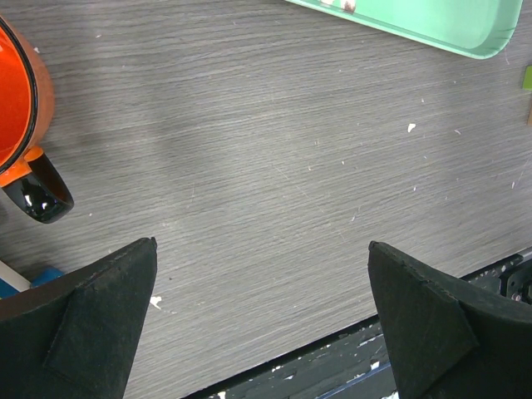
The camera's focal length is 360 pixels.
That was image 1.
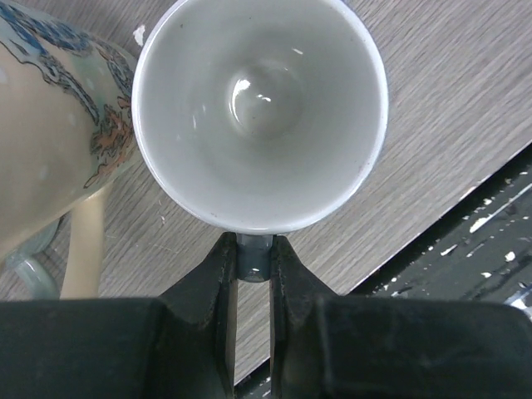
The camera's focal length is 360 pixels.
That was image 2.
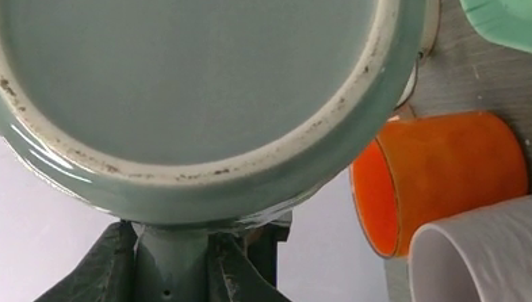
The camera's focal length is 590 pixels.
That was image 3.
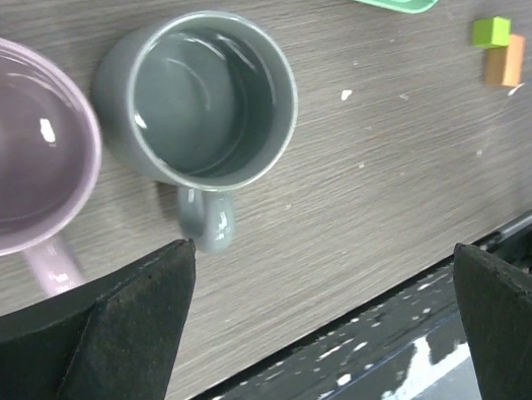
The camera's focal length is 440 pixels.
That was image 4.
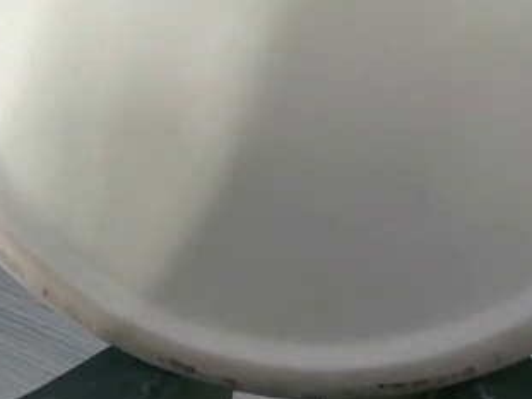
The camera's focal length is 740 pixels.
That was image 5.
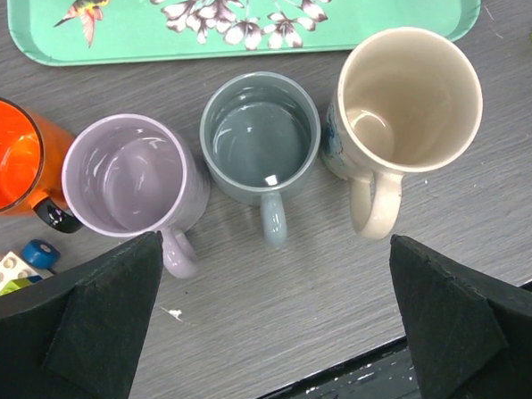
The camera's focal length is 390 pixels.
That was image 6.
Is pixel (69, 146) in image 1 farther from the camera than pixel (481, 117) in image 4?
No
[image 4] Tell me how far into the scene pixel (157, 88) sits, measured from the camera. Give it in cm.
29.6
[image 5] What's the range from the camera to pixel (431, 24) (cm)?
7.8
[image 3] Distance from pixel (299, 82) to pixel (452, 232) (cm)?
20.1
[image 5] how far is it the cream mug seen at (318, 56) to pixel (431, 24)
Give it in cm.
1.3
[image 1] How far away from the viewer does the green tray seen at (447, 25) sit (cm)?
33.2
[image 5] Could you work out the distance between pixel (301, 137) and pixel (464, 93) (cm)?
1.9
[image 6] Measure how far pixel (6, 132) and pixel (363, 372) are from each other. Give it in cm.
38.2
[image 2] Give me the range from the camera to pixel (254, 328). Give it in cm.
23.9
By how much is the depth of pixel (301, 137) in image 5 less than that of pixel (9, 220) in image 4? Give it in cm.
19.0
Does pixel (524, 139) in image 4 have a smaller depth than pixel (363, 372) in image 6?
No
